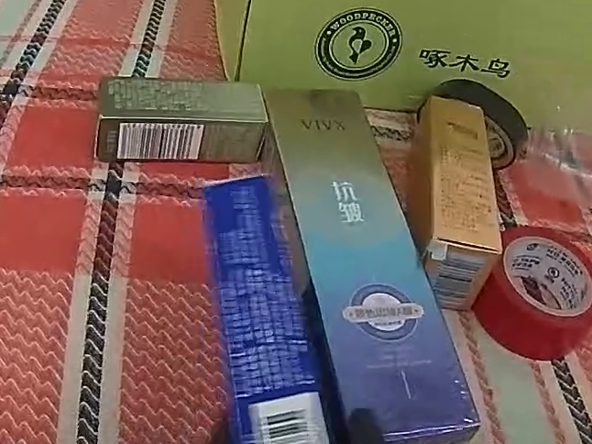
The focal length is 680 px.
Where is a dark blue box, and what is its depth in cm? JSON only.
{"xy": [276, 363], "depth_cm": 14.9}
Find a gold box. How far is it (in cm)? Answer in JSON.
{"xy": [459, 198], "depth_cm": 22.3}
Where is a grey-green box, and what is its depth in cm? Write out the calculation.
Pixel: (180, 120)
Endpoints: (98, 118), (267, 123)
Span in pixels = √((267 - 98)² + (123 - 118)²) = 169 px
Real span ≈ 6.1 cm
Distance = focal length · real span / span in pixels = 680 · 6.1 / 169 = 24.5 cm
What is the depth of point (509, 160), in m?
0.274
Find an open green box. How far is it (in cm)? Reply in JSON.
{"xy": [491, 5], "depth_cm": 25.9}
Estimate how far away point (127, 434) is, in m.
0.176
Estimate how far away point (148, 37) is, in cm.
29.8
